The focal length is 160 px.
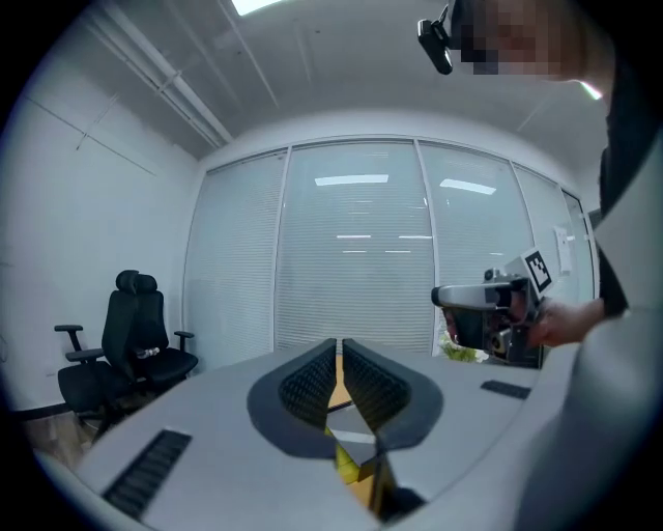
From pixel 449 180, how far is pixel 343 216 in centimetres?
88.7

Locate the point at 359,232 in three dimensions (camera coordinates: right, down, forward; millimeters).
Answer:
(178, -212, 1018)

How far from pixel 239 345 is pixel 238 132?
226.6cm

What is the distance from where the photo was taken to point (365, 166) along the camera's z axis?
1.076 meters

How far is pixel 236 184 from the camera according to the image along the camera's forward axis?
1242mm

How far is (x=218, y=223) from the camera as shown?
1.210 m

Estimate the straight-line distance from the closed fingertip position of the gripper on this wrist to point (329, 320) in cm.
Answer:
92.5

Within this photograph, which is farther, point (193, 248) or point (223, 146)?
point (223, 146)

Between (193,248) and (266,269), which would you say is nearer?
(266,269)

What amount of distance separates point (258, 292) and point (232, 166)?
4.388 ft

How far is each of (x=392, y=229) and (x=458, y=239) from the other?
19.08 inches

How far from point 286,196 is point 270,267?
1.835ft

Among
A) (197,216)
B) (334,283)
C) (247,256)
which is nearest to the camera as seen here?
(334,283)

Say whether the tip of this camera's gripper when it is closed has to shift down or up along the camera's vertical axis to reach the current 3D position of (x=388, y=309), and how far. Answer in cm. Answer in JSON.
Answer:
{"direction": "down", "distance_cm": 22.8}

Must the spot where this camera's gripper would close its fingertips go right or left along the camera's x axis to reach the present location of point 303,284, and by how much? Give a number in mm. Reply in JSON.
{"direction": "left", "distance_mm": 212}

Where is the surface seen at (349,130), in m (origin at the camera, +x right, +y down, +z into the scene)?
(0.145, -1.193, 1.130)

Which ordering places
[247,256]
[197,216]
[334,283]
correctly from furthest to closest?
[197,216] → [247,256] → [334,283]

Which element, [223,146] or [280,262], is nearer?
[280,262]

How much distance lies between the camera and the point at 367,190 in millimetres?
1048

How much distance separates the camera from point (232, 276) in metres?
1.119

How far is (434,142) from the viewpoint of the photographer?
3.301 ft

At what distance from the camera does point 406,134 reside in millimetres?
1054

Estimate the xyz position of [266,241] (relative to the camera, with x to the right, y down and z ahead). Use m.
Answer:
(-0.497, -0.177, 1.110)

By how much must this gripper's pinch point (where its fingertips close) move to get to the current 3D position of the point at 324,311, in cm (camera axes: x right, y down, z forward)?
(-6.3, 25.3, 88.3)

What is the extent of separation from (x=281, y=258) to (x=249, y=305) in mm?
433

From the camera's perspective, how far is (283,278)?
106.1cm

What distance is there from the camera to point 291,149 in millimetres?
1190
